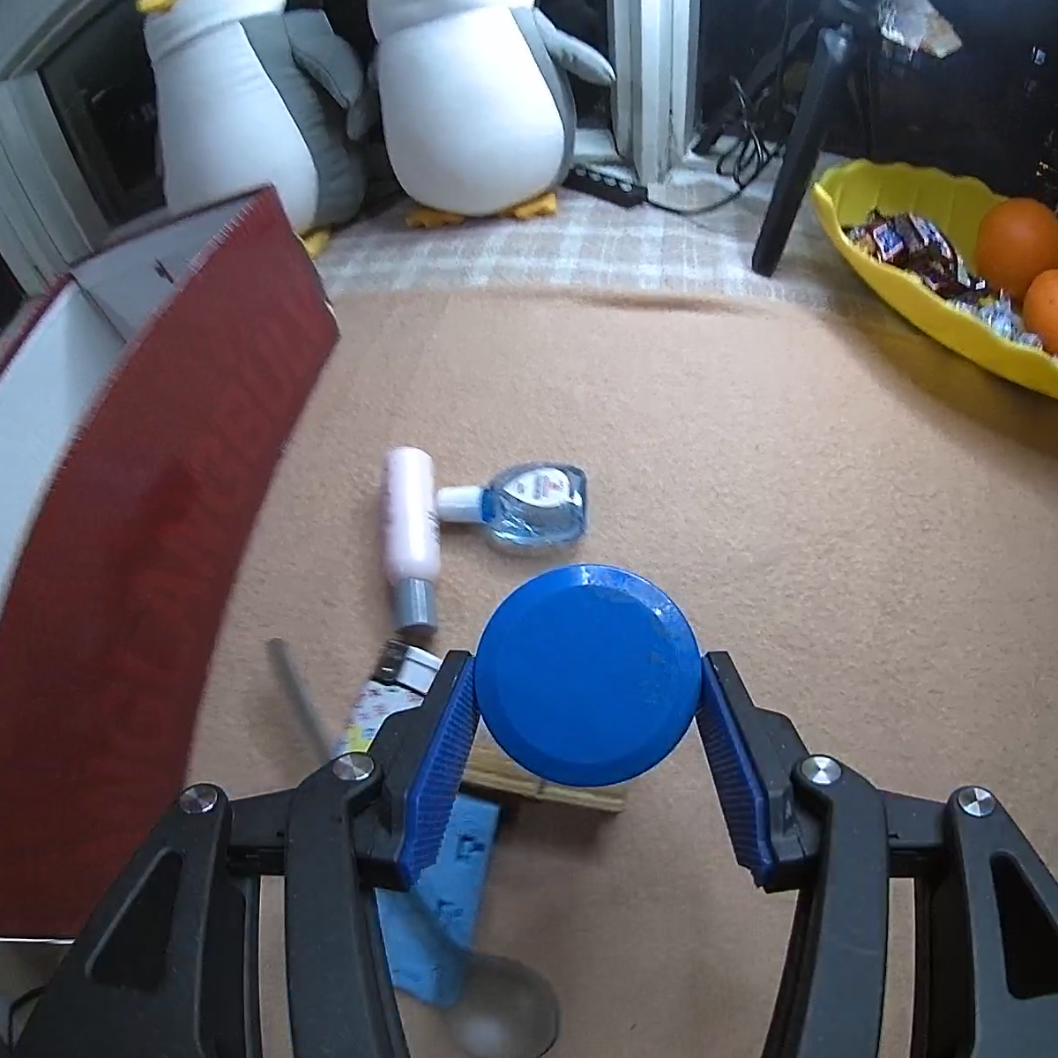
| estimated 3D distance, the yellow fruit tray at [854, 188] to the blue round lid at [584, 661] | 341 millimetres |
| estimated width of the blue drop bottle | 30 millimetres |
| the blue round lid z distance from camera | 110 millimetres |
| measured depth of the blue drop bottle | 195 millimetres |
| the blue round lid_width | 47 millimetres |
